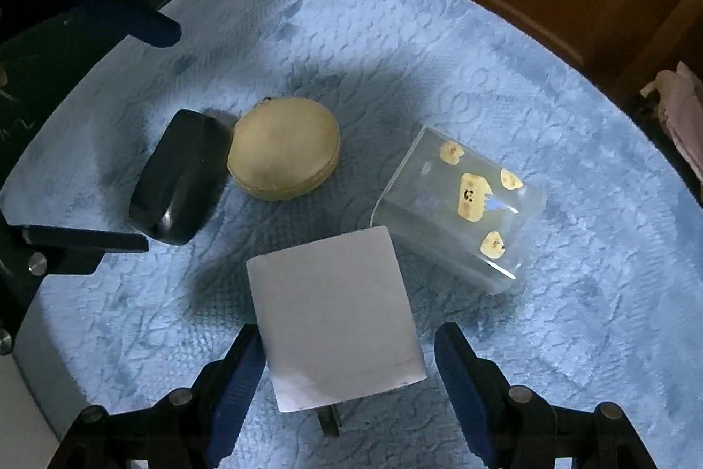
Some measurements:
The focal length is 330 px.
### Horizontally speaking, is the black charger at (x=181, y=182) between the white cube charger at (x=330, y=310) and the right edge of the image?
no

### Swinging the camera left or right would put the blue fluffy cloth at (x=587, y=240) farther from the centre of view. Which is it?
left

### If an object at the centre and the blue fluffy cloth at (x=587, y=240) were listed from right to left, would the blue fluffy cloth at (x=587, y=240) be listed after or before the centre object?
before

